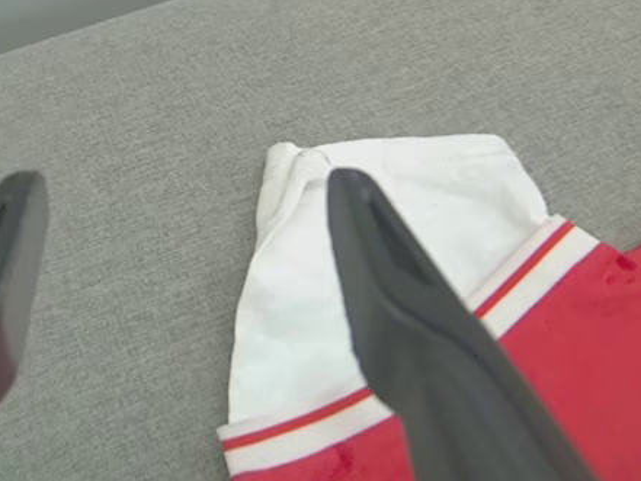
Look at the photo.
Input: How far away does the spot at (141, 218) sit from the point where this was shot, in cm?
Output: 29.3 cm
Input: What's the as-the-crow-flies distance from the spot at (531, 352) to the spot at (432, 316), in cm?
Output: 21.5 cm
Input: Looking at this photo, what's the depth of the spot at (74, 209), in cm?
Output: 29.1 cm
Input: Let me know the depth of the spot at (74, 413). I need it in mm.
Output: 255 mm
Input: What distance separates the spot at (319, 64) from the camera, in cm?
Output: 34.6 cm
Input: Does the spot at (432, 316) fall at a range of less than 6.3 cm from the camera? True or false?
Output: false
